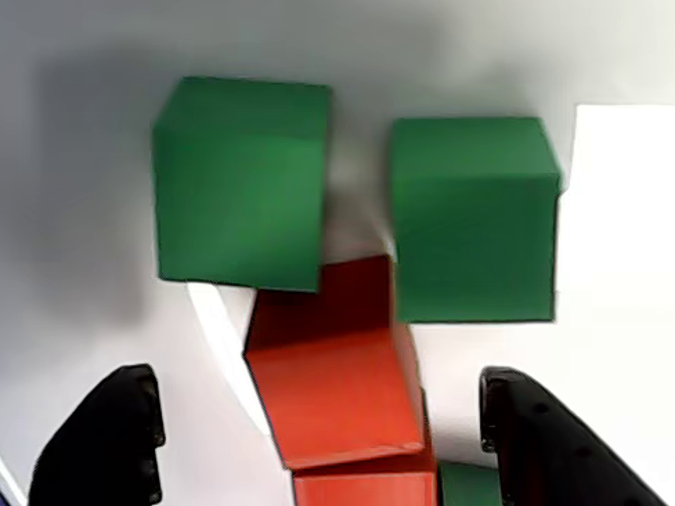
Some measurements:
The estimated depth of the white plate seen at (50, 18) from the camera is 101 mm.
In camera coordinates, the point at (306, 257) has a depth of 95 mm.
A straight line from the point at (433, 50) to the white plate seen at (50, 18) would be 58 mm long.
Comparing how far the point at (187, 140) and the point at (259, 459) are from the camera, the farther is the point at (259, 459).
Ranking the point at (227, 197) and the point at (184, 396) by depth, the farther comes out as the point at (184, 396).
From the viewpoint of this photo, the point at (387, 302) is 109 mm away.
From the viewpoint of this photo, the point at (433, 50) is 105 mm away.
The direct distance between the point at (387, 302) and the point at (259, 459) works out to 45 mm.
